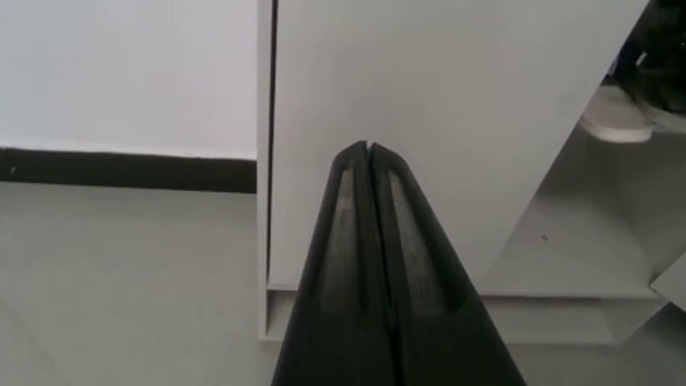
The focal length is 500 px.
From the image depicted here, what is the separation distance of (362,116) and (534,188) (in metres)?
0.17

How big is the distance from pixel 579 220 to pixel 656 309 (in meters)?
0.14

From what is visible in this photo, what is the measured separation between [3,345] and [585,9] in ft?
2.15

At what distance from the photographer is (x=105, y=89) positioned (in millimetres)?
588

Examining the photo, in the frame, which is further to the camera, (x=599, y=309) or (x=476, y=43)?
(x=599, y=309)

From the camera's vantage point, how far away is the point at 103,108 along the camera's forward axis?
606 mm

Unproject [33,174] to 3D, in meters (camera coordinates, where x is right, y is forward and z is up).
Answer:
(-0.422, 0.655, 0.025)

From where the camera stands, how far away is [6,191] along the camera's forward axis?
658mm

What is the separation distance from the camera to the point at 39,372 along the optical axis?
53.9 cm

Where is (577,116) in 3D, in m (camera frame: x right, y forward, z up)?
(0.170, 0.364, 0.056)

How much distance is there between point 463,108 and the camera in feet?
1.15

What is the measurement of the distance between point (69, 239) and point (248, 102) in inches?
11.61

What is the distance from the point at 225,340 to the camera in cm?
59.2

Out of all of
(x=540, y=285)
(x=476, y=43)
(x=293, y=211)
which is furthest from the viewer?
(x=540, y=285)

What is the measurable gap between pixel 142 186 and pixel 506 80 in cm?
53.0

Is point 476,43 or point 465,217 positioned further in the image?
point 465,217

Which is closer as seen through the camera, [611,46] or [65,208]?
[611,46]

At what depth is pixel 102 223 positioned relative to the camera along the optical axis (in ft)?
2.14

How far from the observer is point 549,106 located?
0.36 metres

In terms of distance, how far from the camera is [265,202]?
405 millimetres

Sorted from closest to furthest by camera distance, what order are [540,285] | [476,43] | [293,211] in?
[476,43]
[293,211]
[540,285]

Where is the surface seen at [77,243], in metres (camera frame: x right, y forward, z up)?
(-0.346, 0.632, -0.065)

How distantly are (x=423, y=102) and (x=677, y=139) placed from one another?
0.37m
